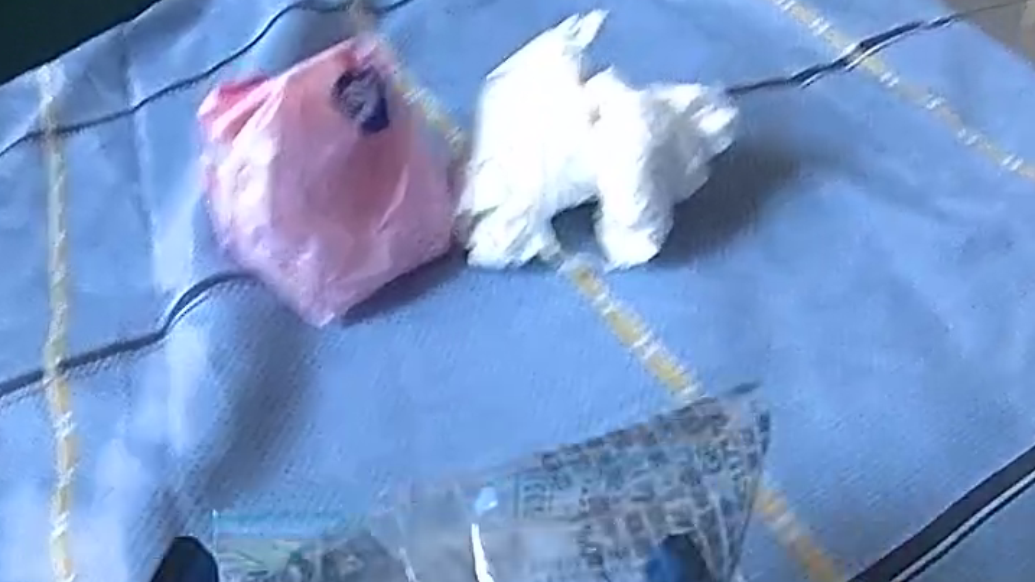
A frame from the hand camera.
Prompt: Was the camera aimed too far left to have the pink bag at (331, 188) centred?
Response: no

Prompt: Were the photo reflected across its horizontal midline, where would the pink bag at (331, 188) end up, left or right?
Response: left

